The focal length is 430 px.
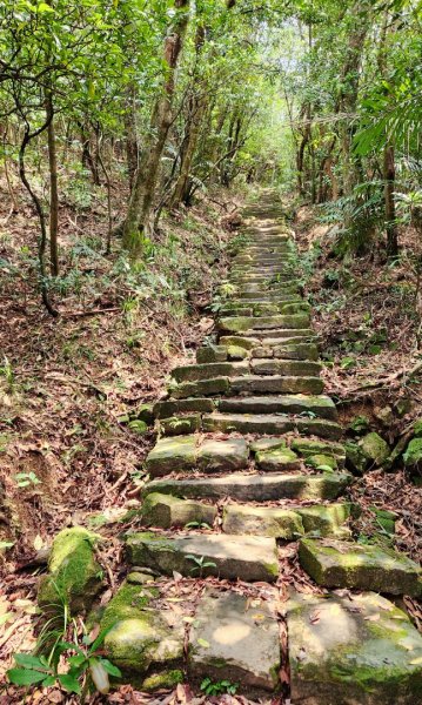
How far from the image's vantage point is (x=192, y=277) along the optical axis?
771cm

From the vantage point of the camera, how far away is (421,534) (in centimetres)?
310

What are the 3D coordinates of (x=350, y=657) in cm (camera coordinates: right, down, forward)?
(62, 135, 191)

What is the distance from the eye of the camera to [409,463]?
369 centimetres

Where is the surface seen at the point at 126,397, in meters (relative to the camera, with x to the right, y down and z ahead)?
(-0.89, 0.48, 4.56)

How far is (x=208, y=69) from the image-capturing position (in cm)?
758

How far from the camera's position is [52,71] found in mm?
3703

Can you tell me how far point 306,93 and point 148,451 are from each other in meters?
8.25

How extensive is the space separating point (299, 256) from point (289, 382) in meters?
4.62

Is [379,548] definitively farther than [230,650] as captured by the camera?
Yes

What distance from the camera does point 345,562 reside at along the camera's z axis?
2.39 meters

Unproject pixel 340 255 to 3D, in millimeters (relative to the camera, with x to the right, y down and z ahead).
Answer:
(2256, -1692, 7539)

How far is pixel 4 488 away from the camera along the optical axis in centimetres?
297

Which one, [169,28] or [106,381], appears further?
[169,28]

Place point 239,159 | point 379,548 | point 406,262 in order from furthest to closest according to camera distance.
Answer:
point 239,159, point 406,262, point 379,548

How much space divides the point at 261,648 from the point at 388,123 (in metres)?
4.26

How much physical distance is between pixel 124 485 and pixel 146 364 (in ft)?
6.01

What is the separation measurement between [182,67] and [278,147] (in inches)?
674

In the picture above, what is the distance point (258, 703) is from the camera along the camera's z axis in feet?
6.11

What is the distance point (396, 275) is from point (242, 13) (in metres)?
6.40

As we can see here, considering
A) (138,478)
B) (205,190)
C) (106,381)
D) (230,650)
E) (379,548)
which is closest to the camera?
(230,650)

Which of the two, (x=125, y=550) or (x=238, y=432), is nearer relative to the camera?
(x=125, y=550)

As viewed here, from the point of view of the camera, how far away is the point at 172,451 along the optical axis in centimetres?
349
